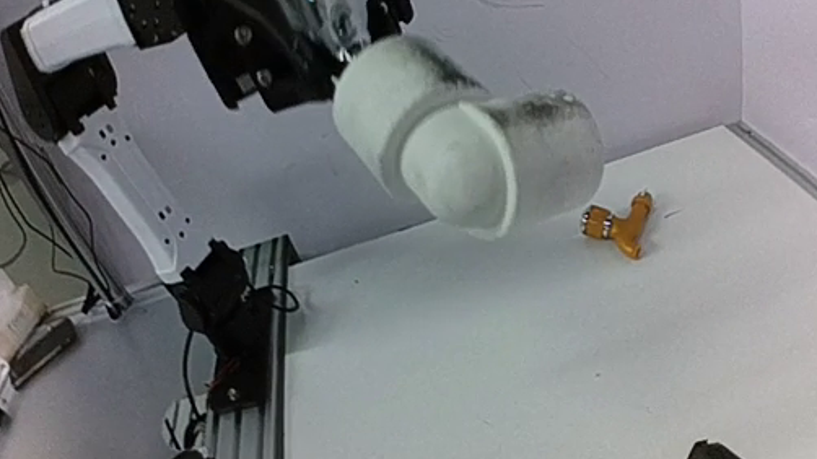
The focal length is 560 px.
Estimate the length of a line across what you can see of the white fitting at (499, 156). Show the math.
True size ≈ 7.1 cm
Endpoints: (335, 96), (595, 191)
Size in the image = √((595 − 335)² + (191 − 96)²) = 277 px
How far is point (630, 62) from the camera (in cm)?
75.4
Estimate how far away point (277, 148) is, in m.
0.729
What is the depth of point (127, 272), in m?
0.774
